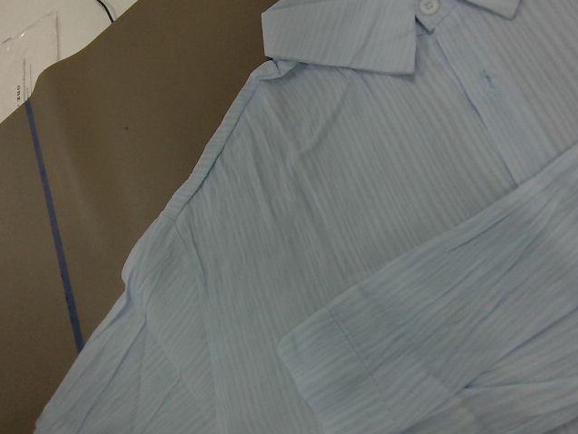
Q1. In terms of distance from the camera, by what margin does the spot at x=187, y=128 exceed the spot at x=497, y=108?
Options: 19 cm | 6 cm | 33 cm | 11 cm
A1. 11 cm

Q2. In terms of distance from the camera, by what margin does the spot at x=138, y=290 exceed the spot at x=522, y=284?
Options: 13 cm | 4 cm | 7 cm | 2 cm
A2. 13 cm

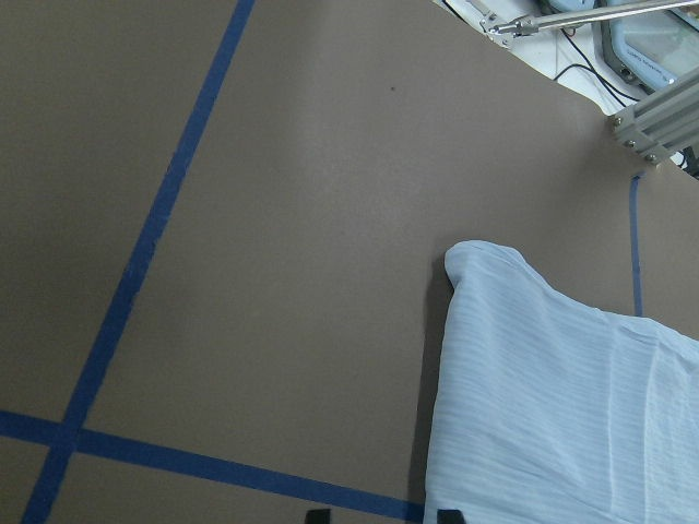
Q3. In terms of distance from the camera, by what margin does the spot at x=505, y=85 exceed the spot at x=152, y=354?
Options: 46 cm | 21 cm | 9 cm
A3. 21 cm

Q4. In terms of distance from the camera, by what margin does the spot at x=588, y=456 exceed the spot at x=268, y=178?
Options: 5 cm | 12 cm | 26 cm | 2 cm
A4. 5 cm

